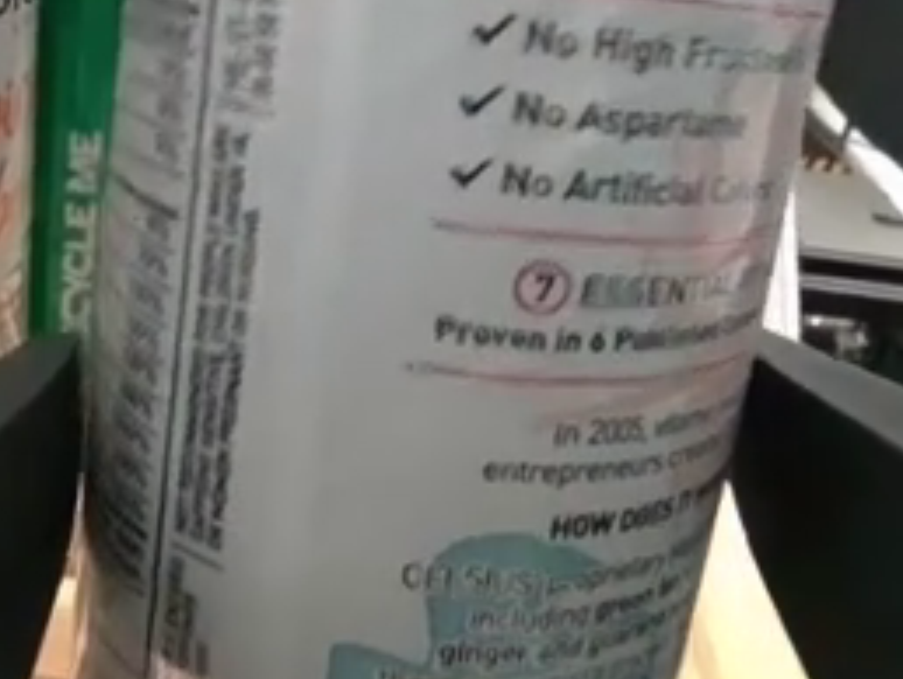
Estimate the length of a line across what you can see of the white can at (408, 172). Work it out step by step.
True size ≈ 5.0 cm
Endpoints: (113, 146), (782, 206)
Apparent size = √((782 − 113)² + (206 − 146)²) = 672 px
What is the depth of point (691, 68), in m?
0.07
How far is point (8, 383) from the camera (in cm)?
9.2
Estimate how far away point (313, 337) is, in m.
0.08
